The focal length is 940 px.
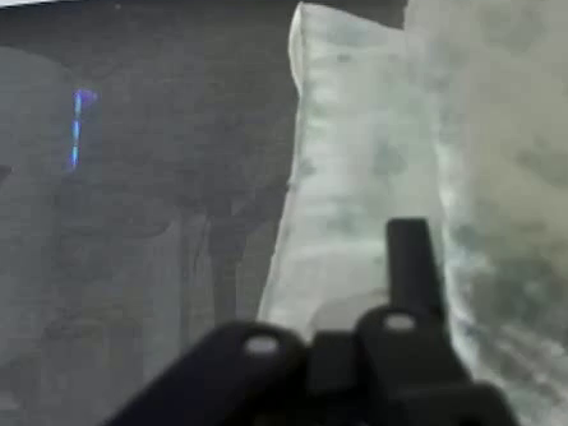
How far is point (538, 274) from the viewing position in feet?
0.575

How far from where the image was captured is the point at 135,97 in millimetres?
712

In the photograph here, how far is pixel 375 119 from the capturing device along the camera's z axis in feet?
0.729

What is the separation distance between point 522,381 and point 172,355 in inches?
20.52

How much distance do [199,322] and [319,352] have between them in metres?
0.557

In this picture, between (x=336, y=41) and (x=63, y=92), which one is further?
(x=63, y=92)

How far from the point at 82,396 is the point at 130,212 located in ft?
0.441

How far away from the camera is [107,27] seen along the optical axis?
2.365 ft

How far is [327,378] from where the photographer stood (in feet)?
0.404

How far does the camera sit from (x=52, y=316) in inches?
27.28

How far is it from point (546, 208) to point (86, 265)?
0.554 meters

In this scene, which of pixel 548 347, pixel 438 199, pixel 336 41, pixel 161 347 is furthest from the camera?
pixel 161 347

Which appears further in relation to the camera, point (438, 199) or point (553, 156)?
point (438, 199)

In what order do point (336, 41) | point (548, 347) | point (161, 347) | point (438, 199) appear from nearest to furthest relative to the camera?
point (548, 347) → point (438, 199) → point (336, 41) → point (161, 347)

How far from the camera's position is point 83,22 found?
0.723 m

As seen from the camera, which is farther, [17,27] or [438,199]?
[17,27]

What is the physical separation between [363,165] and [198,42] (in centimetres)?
51.6

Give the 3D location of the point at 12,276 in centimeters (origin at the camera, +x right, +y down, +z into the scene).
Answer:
(-19.7, 4.6, 70.2)

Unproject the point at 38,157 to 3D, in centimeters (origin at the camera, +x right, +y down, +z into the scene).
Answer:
(-18.2, -4.2, 71.5)

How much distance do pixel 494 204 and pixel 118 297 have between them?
0.537m

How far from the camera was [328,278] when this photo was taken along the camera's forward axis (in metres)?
0.200

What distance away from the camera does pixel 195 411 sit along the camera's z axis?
0.107 m

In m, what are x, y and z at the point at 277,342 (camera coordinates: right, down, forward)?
(-0.001, 0.016, 0.120)
